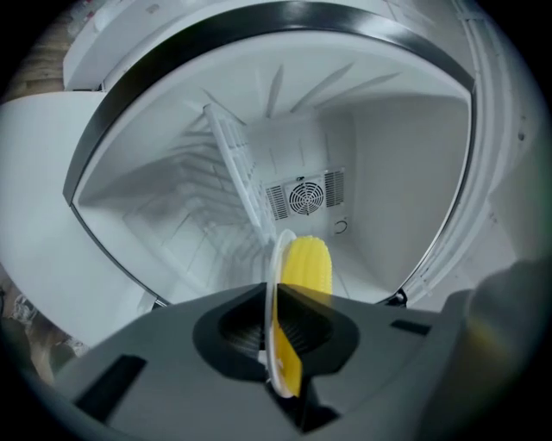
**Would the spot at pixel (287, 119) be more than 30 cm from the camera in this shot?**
no

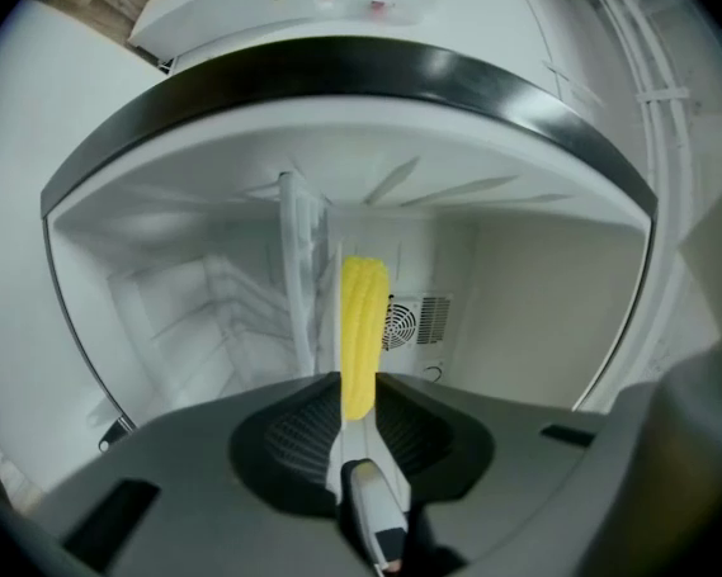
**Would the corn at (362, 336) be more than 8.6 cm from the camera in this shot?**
yes

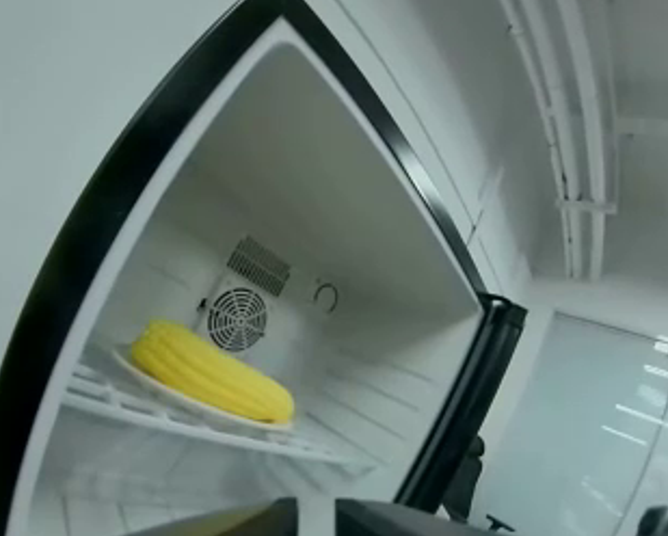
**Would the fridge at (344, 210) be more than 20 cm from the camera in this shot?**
yes

